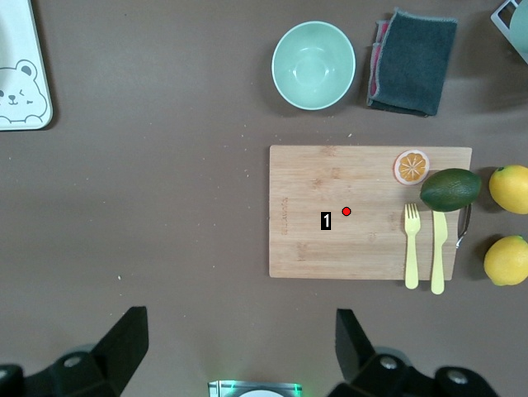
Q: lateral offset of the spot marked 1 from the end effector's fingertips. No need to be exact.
The lateral shift required before the jaws line up with the spot marked 1 is 0.15m to the right.
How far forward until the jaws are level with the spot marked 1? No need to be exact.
Projected onto the approach axis, the distance from the fingertips to the spot marked 1 comes to 0.38m.
